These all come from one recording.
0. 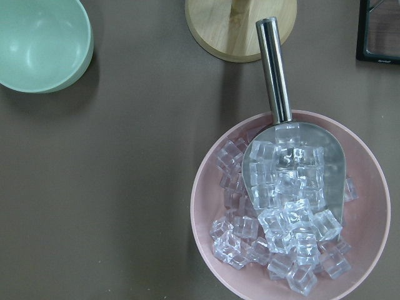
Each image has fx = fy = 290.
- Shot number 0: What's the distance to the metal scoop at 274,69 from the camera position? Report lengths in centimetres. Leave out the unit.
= 26.1
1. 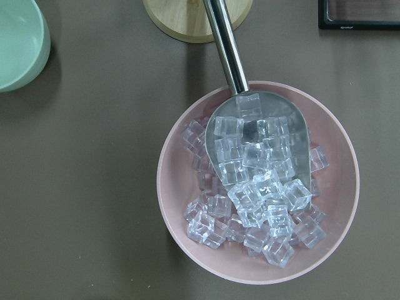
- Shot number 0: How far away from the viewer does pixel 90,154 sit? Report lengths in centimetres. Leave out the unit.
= 38.7
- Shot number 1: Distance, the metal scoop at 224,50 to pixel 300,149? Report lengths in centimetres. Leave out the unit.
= 12.1
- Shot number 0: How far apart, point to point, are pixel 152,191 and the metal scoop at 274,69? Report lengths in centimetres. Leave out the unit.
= 22.1
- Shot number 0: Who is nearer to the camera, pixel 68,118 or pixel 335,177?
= pixel 335,177
